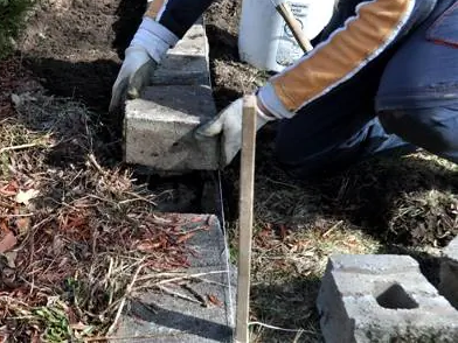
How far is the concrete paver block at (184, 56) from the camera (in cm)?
302.0
